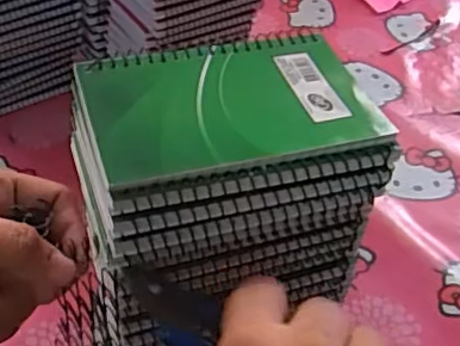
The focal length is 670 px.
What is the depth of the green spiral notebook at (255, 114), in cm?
31.5
